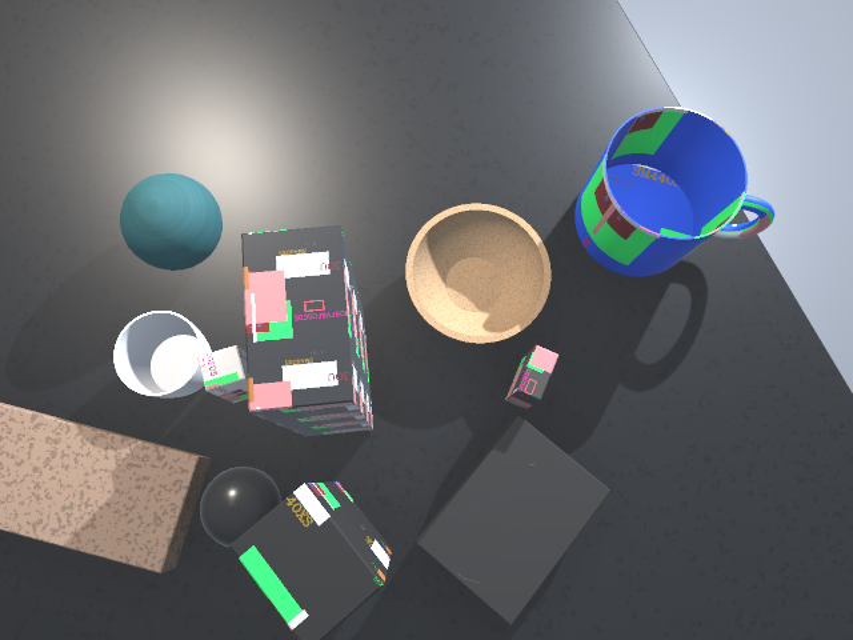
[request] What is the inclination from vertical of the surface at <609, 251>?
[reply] 1°
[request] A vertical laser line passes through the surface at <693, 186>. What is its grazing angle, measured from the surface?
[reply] 1°
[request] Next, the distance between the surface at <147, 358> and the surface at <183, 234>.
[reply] 10 centimeters
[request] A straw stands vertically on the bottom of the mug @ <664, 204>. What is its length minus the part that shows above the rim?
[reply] 8 centimeters
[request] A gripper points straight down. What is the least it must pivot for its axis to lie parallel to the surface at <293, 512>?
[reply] 90°
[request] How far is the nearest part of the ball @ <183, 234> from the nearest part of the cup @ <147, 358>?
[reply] 3 centimeters
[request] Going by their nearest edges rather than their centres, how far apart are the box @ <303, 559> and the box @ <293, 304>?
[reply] 3 centimeters
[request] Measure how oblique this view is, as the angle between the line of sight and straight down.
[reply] 13°
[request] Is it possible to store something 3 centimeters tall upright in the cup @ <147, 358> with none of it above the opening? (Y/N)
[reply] Y
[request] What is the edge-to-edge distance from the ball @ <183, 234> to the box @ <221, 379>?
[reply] 7 centimeters
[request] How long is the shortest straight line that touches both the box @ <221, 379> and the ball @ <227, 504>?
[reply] 5 centimeters
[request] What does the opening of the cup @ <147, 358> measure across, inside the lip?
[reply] 5 centimeters
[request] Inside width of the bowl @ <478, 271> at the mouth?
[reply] 9 centimeters
